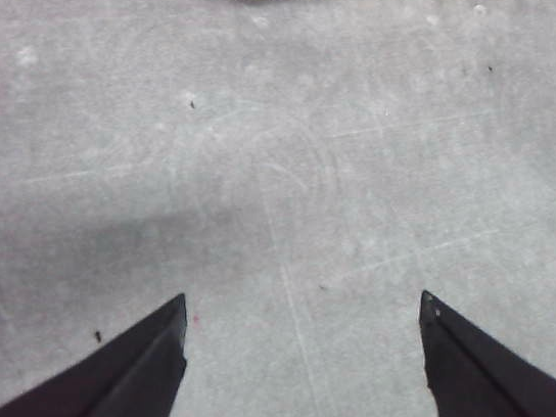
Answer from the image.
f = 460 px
<question>camera to pixel <333, 85> longer than camera to pixel <25, 39>? Reply YES or NO.</question>
<answer>YES</answer>
<question>Is pixel <41, 305> set back farther from the camera than pixel <313, 321>? Reply YES or NO.</question>
<answer>NO</answer>
<question>How far away from the viewer does pixel <388, 415> sit? Use cm.</question>
<answer>25.2cm</answer>
<question>Camera-to-pixel <332, 271> range? Use cm.</question>
<answer>26.0cm</answer>
<question>From where this photo was taken, how far away is pixel <49, 266>? Use cm.</question>
<answer>21.9cm</answer>
